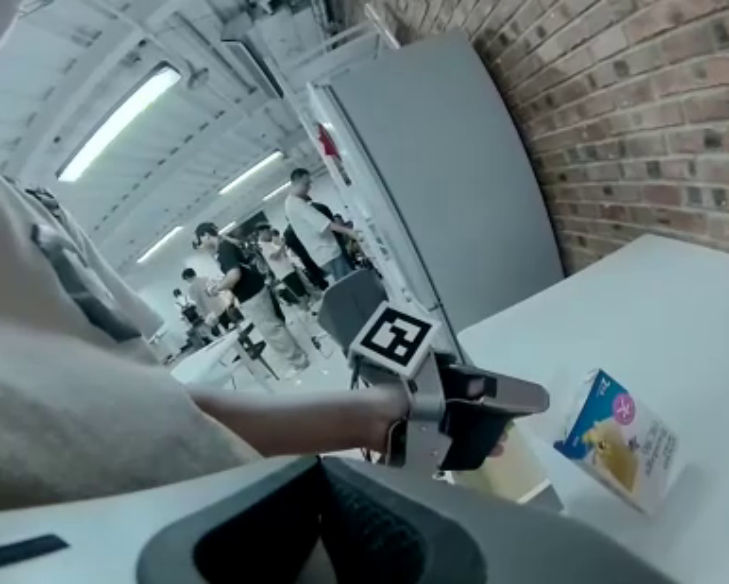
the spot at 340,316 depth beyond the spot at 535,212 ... 0.6 m
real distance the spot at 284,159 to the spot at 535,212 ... 4.0 m
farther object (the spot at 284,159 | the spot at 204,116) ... the spot at 284,159
